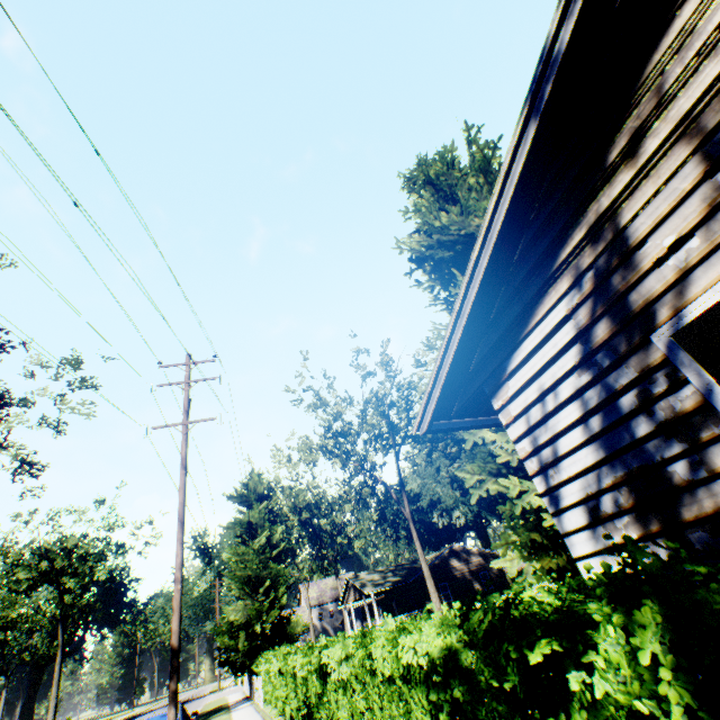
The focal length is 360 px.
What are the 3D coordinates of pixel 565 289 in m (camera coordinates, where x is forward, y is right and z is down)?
(4.00, 2.28, -0.78)

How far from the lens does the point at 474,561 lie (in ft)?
126

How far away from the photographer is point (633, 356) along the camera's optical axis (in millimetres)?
3350

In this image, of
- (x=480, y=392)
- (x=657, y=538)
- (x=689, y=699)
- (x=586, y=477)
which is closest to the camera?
(x=689, y=699)

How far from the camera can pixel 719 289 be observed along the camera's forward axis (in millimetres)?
2764

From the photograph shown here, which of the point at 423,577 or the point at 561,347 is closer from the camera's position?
the point at 561,347

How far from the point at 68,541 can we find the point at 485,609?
52021 mm

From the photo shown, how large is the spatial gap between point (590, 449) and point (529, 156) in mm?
3167

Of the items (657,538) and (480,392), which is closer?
(657,538)

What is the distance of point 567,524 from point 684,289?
8.70 ft

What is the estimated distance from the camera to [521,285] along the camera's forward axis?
4574 mm

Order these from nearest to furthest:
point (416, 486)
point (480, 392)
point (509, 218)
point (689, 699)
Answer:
point (689, 699), point (509, 218), point (480, 392), point (416, 486)

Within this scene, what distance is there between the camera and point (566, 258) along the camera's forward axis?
3.98 meters

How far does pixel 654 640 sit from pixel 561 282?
338 centimetres

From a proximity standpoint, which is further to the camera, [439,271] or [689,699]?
[439,271]

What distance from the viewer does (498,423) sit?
250 inches

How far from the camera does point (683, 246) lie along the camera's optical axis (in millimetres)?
2984

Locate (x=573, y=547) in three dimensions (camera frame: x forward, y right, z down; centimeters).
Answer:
(395, 234, 205)

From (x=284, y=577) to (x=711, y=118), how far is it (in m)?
33.3

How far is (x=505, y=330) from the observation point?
4.83 meters

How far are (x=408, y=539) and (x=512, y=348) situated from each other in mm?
54997

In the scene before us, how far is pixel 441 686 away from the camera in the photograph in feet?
11.3

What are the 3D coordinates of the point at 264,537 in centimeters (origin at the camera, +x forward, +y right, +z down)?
(2977, -786, 1465)
